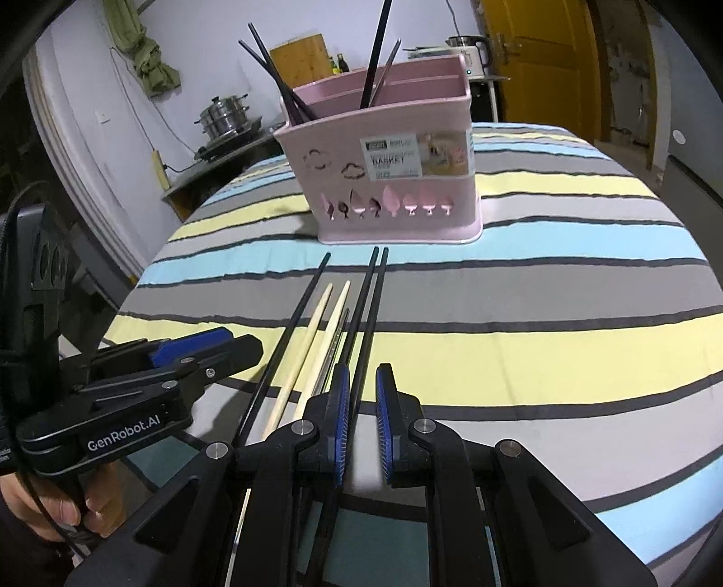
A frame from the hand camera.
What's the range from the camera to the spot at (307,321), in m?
Approx. 0.190 metres
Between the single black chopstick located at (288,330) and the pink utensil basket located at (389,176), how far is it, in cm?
Approx. 12.9 centimetres
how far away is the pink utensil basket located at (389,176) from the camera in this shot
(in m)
Approx. 0.181 metres
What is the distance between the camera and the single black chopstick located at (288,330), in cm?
Approx. 18.9 centimetres
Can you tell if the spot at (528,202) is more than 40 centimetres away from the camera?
No
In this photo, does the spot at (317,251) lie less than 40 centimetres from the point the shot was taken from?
Yes
